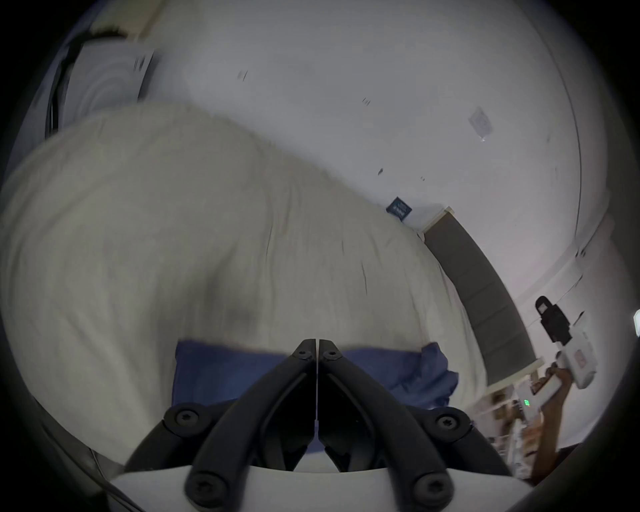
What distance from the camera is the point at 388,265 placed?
63.0 centimetres

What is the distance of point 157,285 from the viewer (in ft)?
0.627

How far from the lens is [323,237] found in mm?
493

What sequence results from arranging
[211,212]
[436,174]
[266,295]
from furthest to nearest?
[436,174]
[211,212]
[266,295]

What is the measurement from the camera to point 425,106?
75.3 centimetres

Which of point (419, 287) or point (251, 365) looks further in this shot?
point (419, 287)

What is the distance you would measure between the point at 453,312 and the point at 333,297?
739mm

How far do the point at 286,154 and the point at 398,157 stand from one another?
0.680m

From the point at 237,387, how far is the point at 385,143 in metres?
1.214

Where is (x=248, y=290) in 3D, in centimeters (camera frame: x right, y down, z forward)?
(-11.1, 5.2, 27.8)

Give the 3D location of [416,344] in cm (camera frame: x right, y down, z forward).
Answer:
(27.2, 24.8, 45.8)

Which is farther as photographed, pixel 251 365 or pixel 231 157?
pixel 231 157

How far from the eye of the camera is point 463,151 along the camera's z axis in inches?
36.09

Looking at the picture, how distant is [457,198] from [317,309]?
1.465 m

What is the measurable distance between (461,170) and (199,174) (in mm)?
1507

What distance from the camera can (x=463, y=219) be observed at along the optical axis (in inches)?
51.57

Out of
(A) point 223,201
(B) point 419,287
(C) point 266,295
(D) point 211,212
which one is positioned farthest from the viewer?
(B) point 419,287

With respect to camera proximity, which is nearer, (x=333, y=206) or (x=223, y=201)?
(x=223, y=201)

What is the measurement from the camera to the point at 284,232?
16.23 inches

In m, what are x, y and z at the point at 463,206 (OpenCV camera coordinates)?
(1.164, -0.414, 1.223)

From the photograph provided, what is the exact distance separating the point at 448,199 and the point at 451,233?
12.27 inches

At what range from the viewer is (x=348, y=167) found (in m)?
1.045

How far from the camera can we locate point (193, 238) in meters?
0.268
